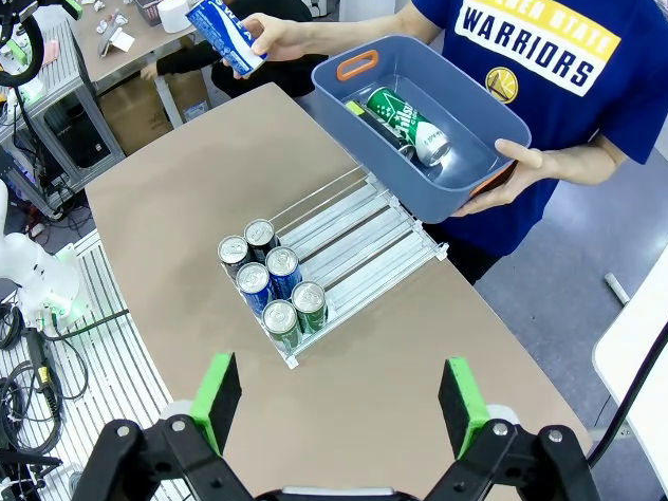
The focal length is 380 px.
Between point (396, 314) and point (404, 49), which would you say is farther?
point (396, 314)

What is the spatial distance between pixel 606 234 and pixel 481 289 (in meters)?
0.952

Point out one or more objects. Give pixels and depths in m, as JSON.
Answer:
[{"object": "dispenser", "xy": [362, 243], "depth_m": 0.759}]

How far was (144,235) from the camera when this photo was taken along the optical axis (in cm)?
77.6

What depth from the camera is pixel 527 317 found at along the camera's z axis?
5.403 ft

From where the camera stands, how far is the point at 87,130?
1.781 m

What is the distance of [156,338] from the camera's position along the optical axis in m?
0.674

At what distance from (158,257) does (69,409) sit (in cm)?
46.5

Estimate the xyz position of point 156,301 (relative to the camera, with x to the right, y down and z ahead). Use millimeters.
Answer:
(-358, 103, 707)

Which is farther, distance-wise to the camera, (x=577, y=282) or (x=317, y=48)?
(x=577, y=282)

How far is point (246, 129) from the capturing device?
0.911 m

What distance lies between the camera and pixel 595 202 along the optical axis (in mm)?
1922

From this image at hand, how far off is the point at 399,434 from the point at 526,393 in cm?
26.1

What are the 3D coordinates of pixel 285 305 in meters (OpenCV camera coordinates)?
(-0.072, 0.082, 0.558)

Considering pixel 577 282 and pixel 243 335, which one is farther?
pixel 577 282

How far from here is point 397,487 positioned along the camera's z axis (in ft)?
1.824

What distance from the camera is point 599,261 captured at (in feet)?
5.782

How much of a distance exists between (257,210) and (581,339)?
170.2 centimetres
